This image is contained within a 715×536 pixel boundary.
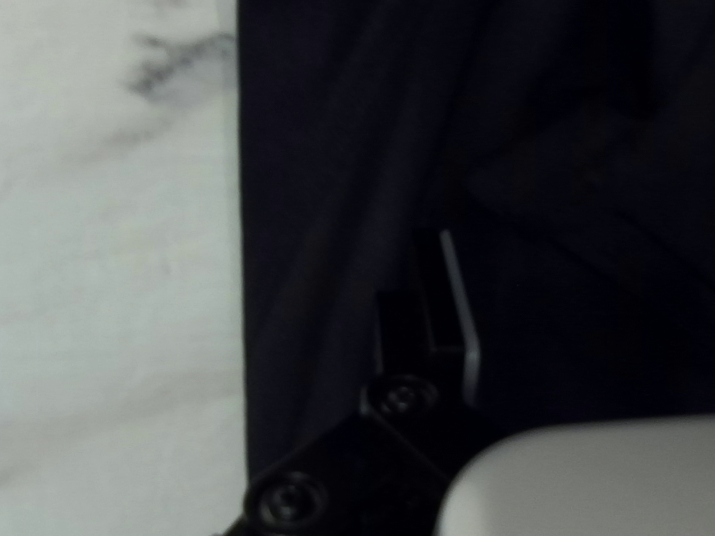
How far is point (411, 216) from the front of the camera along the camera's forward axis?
0.168 meters

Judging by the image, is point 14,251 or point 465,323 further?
point 14,251

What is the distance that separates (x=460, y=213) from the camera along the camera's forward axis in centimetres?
18.0

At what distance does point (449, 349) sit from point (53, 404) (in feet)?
0.396

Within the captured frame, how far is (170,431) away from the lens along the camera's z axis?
20.4cm

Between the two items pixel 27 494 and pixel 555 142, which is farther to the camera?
pixel 27 494

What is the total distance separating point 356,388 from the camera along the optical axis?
0.184m

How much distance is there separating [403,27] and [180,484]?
5.52 inches

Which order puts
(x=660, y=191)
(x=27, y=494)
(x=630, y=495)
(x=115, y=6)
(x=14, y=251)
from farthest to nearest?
(x=27, y=494) > (x=660, y=191) > (x=14, y=251) > (x=115, y=6) > (x=630, y=495)

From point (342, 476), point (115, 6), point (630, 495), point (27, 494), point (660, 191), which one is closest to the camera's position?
point (630, 495)

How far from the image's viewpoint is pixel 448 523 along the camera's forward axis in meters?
0.076

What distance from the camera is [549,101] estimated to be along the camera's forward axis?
17.1 centimetres

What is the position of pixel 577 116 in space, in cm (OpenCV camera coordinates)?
(4.9, -3.4, 17.2)

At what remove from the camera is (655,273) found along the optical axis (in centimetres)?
19.7

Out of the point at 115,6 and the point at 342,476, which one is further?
the point at 115,6

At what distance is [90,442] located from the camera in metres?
0.199

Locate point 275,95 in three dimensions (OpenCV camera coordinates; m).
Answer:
(-0.017, -0.035, 0.155)

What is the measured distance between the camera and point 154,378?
0.632ft

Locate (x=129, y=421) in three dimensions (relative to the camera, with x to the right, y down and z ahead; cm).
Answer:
(-5.9, 4.0, 19.8)

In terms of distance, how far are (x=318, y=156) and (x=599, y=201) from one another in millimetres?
69

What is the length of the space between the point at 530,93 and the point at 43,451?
0.491ft

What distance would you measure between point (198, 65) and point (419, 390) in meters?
0.082

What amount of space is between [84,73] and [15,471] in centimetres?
11.1
